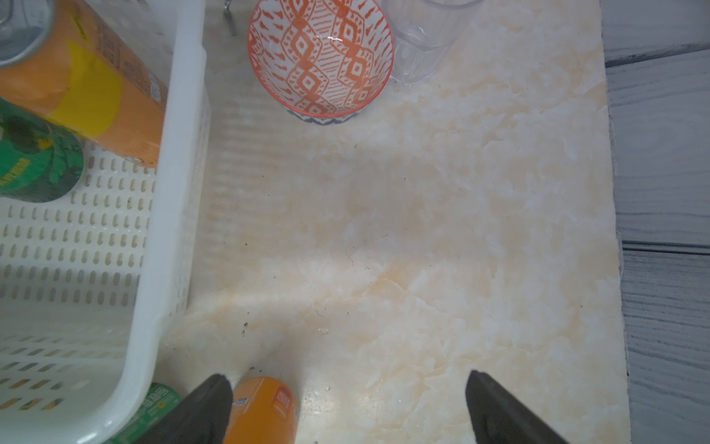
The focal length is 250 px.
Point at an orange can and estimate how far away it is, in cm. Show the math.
Position in the image: (72, 74)
Endpoints: (60, 125), (108, 26)
Apparent span = sqrt((108 - 60)^2 + (125 - 26)^2) = 110 px
Actual span: about 5.9 cm
Depth = focal length * actual span / apparent span = 250 * 5.9 / 110 = 13.4 cm
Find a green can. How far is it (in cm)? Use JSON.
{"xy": [57, 164], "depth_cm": 19.3}
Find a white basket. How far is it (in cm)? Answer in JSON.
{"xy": [82, 321], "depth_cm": 20.4}
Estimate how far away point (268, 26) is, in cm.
20.6
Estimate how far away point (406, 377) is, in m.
0.233
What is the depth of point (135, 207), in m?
0.220
